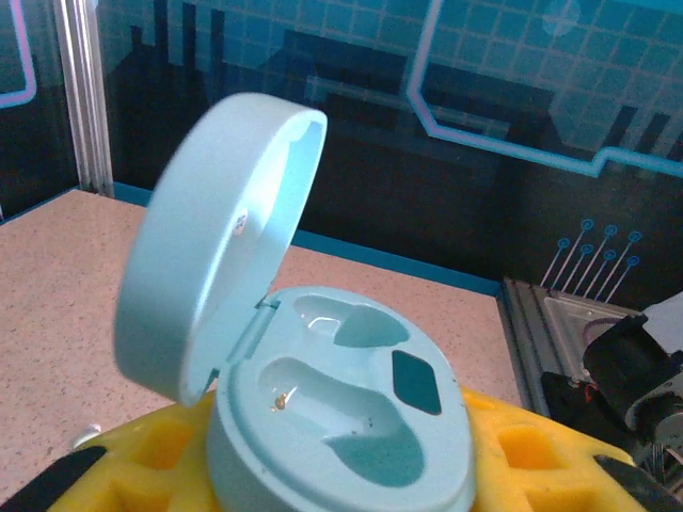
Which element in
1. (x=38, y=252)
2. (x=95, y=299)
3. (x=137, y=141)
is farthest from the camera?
(x=137, y=141)

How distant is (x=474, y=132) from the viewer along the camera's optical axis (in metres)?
0.59

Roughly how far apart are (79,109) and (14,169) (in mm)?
135

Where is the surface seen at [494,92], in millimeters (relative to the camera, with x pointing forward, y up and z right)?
(557, 220, 207)

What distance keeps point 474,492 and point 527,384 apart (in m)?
0.49

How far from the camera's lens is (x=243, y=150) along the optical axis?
0.05 m

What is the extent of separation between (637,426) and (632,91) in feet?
1.37

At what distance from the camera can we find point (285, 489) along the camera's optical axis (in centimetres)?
5.0

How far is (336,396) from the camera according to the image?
65 millimetres

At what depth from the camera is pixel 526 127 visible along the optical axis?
1.874 feet

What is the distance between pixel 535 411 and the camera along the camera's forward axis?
45.5cm

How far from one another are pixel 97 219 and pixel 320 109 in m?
0.37

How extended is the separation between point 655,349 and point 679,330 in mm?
23

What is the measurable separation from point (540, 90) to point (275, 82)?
0.37 m

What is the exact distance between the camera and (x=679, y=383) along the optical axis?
12.70 inches

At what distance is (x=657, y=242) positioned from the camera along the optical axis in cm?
61.3

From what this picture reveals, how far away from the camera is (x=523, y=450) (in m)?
0.07

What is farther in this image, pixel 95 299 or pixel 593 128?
pixel 593 128

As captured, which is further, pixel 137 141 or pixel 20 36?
pixel 137 141

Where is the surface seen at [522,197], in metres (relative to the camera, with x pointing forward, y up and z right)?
(0.619, 0.086, 0.271)

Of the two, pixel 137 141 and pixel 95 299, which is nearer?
pixel 95 299

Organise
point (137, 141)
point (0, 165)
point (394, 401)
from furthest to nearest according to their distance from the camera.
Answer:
point (137, 141) → point (0, 165) → point (394, 401)

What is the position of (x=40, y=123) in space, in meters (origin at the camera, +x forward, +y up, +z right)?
(0.606, 0.195, -0.445)
